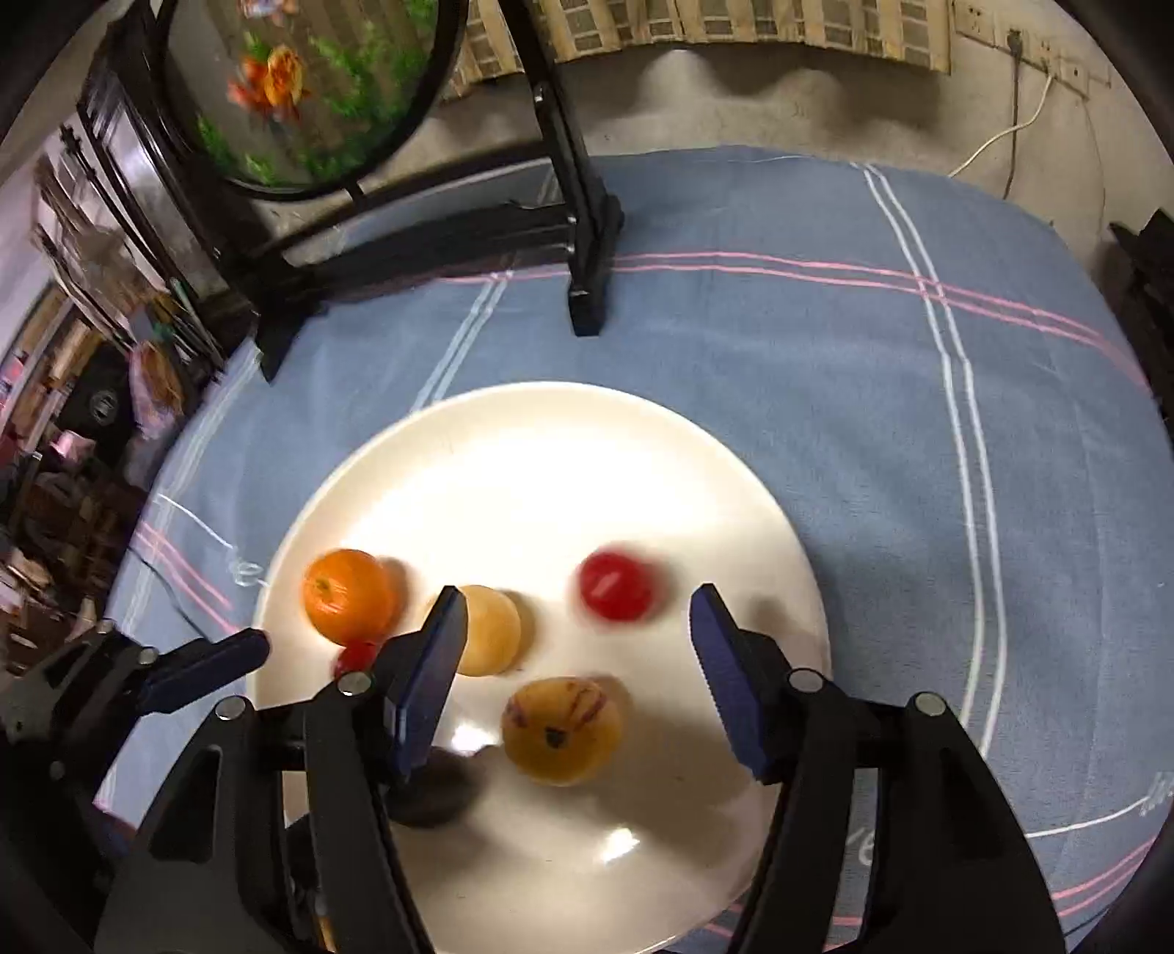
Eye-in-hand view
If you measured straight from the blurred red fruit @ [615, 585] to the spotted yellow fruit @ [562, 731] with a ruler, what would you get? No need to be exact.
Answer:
~0.05 meters
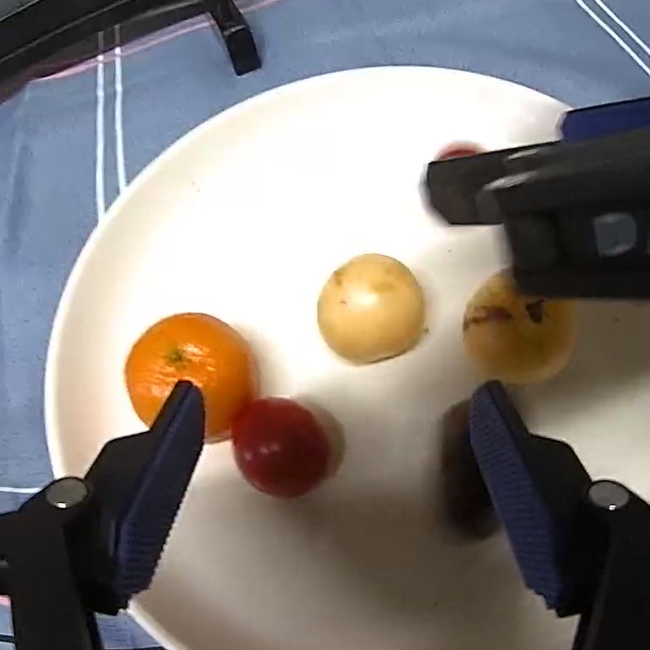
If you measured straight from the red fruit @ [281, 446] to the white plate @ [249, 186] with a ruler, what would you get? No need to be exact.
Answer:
~0.12 meters
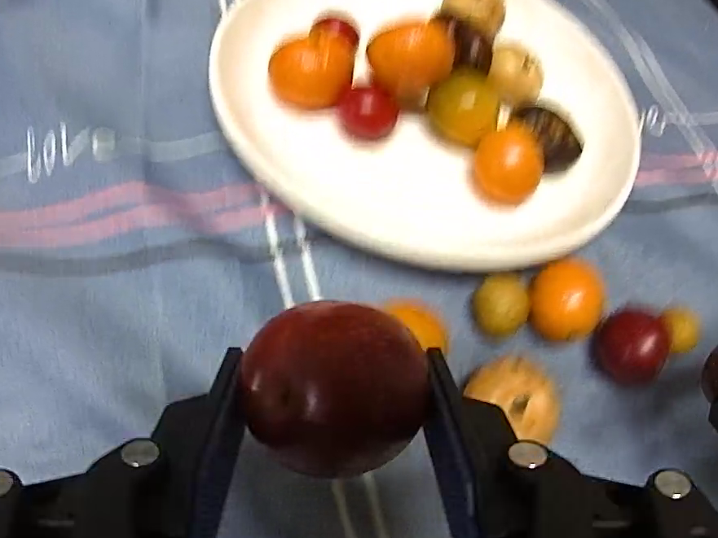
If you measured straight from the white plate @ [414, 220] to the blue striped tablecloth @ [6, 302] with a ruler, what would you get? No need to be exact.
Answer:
~0.21 meters
